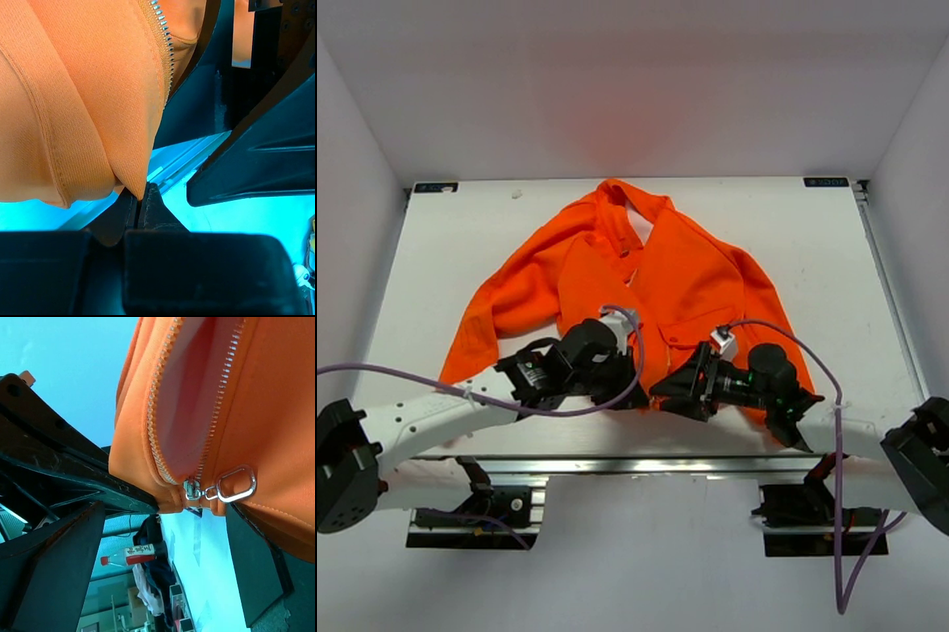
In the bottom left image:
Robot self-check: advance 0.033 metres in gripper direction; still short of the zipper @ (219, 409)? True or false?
False
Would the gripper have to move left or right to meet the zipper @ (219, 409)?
Right
